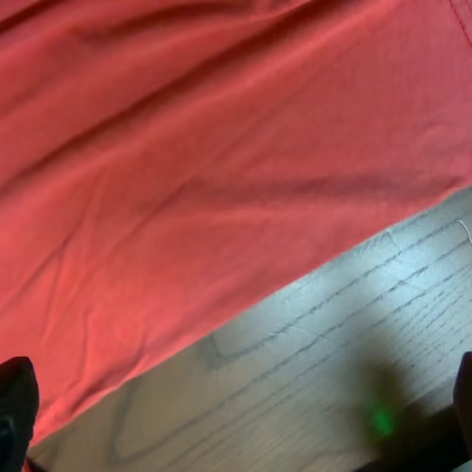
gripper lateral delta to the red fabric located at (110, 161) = 75 mm to the left.
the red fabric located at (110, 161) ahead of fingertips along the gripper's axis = 162 mm.
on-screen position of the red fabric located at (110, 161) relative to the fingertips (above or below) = Above.
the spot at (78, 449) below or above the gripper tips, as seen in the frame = Below.
